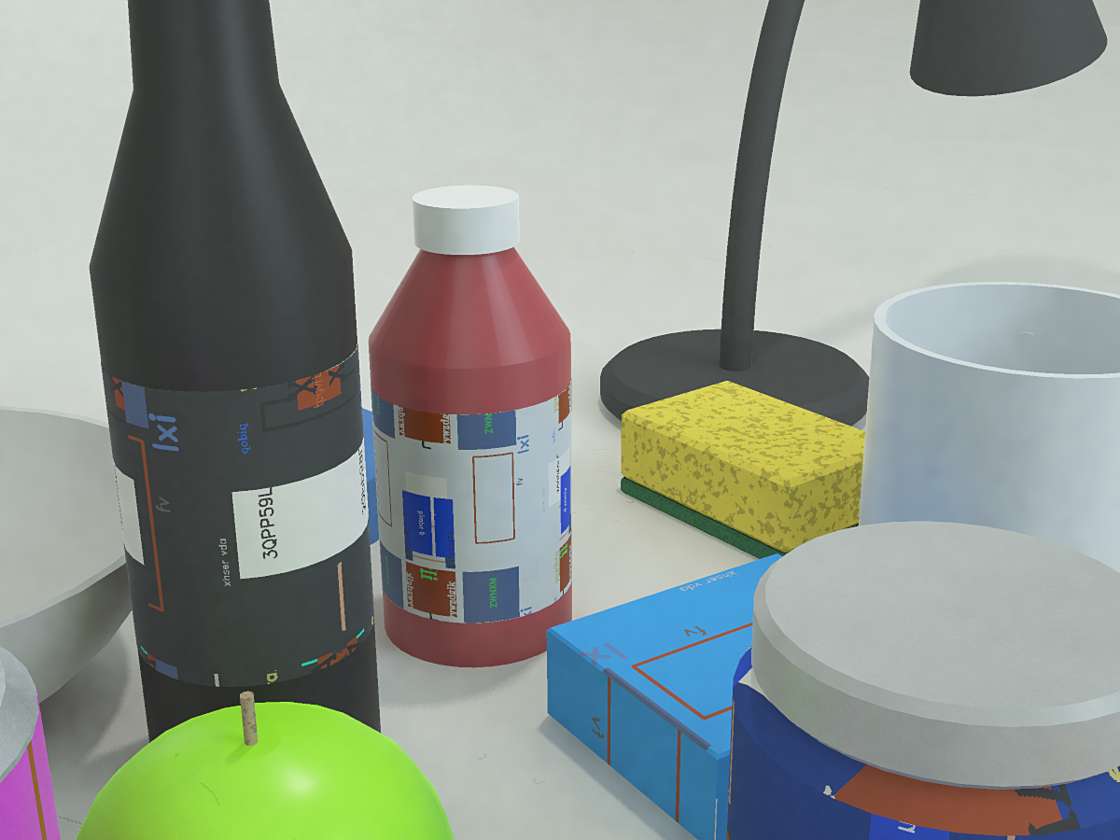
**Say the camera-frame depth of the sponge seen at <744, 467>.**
The camera is 19.4 inches from the sponge seen at <744, 467>.

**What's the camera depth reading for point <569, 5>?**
It's about 92.0 inches away.

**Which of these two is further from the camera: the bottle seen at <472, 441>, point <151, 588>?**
the bottle seen at <472, 441>

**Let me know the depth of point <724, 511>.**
About 19.9 inches.

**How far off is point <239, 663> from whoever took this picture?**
About 13.7 inches.

